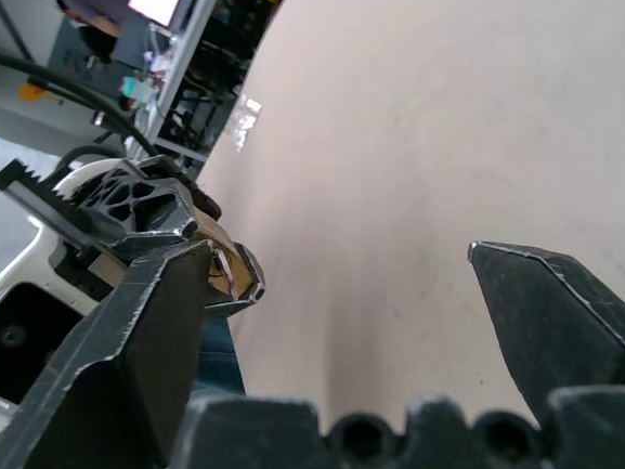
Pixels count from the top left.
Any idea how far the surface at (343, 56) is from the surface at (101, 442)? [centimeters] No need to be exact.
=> 38
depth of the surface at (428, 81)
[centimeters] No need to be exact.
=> 26
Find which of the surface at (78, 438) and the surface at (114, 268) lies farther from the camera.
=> surface at (114, 268)
